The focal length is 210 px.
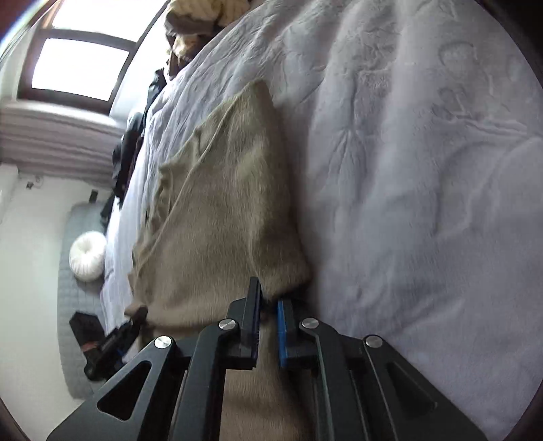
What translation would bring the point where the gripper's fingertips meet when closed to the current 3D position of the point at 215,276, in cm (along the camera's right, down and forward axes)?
(-3.9, -0.2, 2.3)

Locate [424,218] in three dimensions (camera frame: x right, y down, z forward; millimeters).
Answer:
(58, -5, 60)

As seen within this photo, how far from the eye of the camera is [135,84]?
44.72 inches

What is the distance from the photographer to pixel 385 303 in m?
0.068

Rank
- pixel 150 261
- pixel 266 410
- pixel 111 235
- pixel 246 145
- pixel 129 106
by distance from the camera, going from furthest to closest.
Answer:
pixel 129 106 > pixel 111 235 > pixel 150 261 > pixel 246 145 > pixel 266 410

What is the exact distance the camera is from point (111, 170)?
5.519 feet

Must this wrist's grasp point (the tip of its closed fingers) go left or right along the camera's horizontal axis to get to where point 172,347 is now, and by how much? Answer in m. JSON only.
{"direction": "left", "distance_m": 0.035}

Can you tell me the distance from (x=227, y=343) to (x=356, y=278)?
59 mm

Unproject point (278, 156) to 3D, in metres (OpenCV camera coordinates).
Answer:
(0.007, -0.044, 0.118)

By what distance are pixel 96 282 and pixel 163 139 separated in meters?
1.356

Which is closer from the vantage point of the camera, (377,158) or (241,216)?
(377,158)

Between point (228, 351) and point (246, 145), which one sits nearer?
point (228, 351)

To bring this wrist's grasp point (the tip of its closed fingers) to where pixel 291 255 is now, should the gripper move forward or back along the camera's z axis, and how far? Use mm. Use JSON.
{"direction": "back", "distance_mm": 26}

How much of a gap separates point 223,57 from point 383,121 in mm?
228

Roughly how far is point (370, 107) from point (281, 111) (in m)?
0.072

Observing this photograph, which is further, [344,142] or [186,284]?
[186,284]

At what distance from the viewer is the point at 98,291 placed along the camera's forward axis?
3.457ft

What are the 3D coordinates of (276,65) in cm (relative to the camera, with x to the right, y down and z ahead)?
(0.9, -13.8, 13.5)

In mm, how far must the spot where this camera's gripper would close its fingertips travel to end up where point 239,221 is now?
47

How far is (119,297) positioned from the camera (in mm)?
524

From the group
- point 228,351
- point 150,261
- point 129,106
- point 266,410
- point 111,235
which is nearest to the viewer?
point 228,351

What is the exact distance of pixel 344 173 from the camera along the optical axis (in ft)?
0.311

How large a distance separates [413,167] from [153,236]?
31.9cm

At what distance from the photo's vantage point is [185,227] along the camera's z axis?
0.196 m

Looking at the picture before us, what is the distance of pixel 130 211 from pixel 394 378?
66.0 cm

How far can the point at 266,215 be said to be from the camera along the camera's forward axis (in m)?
0.109

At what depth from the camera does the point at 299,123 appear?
120mm
